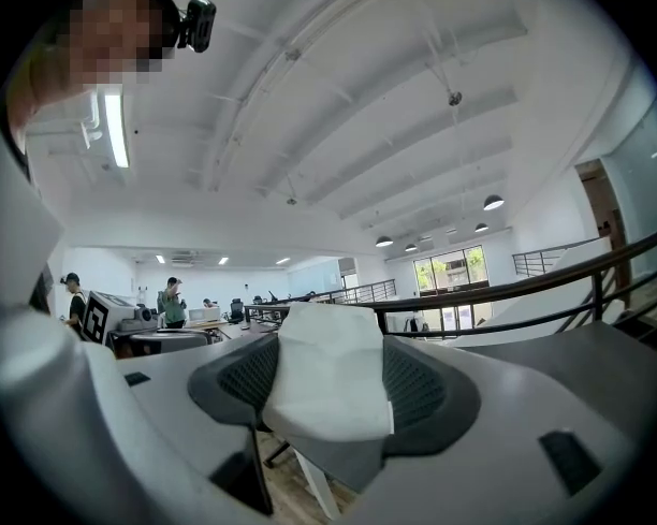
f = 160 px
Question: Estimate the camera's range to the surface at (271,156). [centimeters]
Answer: 285.4

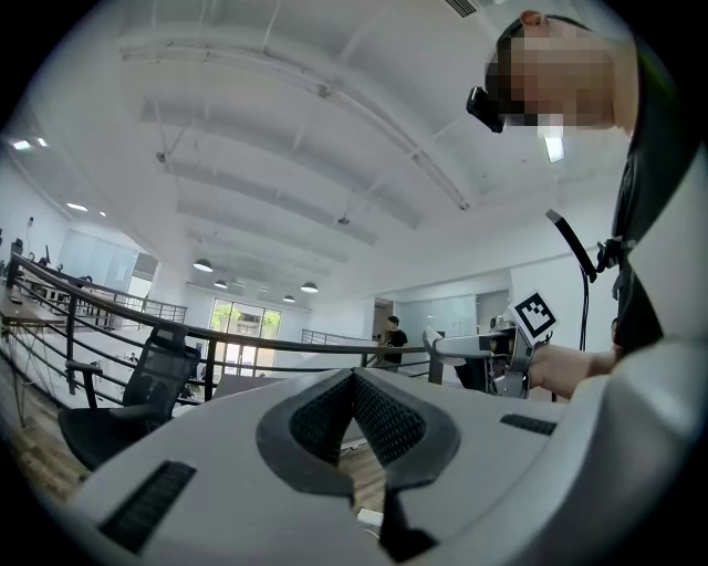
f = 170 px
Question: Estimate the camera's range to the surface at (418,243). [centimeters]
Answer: 378.5

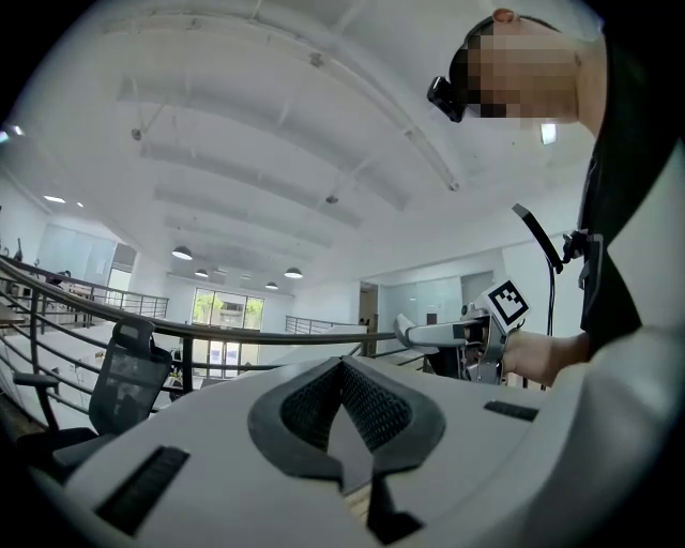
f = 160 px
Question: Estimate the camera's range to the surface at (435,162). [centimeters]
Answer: 207.6

